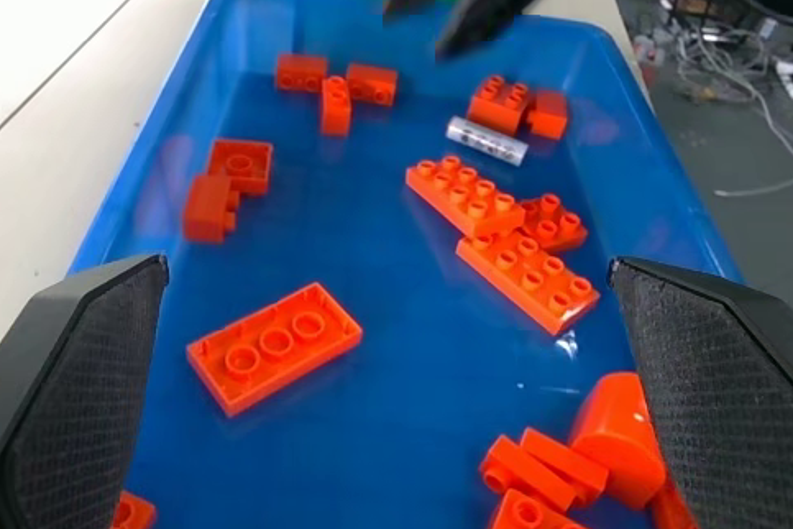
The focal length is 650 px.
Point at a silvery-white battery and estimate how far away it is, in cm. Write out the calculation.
Pixel: (467, 133)
Edge pixels: (448, 125), (522, 155)
Span in pixels = √((522 - 448)² + (155 - 125)²) = 80 px
True span ≈ 4.3 cm
Depth = focal length · true span / span in pixels = 650 · 4.3 / 80 = 34.9 cm
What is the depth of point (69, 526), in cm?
6.6
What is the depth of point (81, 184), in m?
0.31
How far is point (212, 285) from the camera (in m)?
0.26
